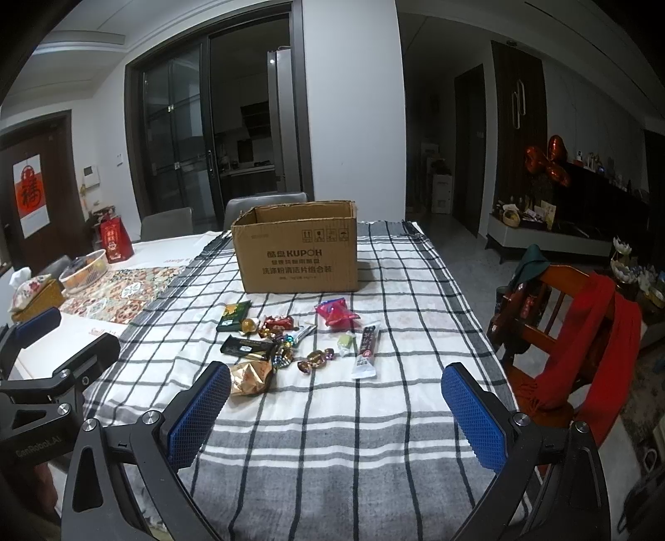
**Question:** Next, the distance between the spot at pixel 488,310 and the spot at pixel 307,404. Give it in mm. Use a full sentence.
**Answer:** The actual distance between the spot at pixel 488,310 and the spot at pixel 307,404 is close to 1635 mm.

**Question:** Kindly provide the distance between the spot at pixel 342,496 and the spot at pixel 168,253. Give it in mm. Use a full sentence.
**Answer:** The Euclidean distance from the spot at pixel 342,496 to the spot at pixel 168,253 measures 941 mm.

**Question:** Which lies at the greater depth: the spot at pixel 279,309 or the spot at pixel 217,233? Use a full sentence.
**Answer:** Between the spot at pixel 279,309 and the spot at pixel 217,233, the greater distance from the camera belongs to the spot at pixel 217,233.

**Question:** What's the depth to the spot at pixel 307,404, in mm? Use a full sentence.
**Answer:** In this image, the depth of the spot at pixel 307,404 is roughly 295 mm.

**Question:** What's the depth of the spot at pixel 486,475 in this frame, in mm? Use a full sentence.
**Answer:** In this image, the depth of the spot at pixel 486,475 is roughly 184 mm.

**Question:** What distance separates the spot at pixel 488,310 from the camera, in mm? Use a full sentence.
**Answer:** Looking through the camera, the spot at pixel 488,310 is about 1527 mm away.

